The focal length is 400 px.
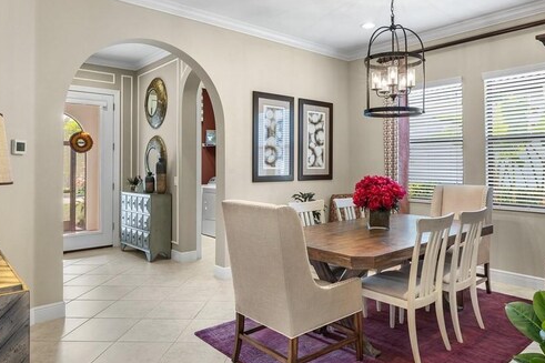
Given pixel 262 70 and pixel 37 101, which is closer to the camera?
pixel 37 101

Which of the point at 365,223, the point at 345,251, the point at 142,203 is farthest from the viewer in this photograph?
the point at 142,203

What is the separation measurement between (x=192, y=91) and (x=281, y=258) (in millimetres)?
3874

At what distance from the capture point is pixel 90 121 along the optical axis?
640 centimetres

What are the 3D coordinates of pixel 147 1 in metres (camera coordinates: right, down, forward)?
(-1.22, -1.76, 3.94)

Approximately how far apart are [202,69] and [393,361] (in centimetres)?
336

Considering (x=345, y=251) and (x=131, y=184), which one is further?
(x=131, y=184)

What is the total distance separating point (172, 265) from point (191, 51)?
2.76 metres

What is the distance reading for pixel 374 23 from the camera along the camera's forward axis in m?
4.52

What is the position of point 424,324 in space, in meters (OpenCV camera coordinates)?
(1.25, 1.17, 3.24)

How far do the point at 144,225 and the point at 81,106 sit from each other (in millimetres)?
2202

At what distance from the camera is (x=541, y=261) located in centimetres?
391

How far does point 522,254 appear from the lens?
4052 mm

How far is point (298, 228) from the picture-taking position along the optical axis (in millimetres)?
2175

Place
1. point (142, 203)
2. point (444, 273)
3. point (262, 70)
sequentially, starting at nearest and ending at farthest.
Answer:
point (444, 273), point (262, 70), point (142, 203)

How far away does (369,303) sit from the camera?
12.5ft

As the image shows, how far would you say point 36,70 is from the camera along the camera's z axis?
11.1 feet

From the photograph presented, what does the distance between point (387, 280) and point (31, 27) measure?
3432 millimetres

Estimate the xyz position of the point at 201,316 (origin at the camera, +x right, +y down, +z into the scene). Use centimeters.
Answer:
(-61, 117, 357)

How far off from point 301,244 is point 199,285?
257cm

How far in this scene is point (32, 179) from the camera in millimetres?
3397

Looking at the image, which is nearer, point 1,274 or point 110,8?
point 1,274

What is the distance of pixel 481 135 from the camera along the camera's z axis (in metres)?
4.31
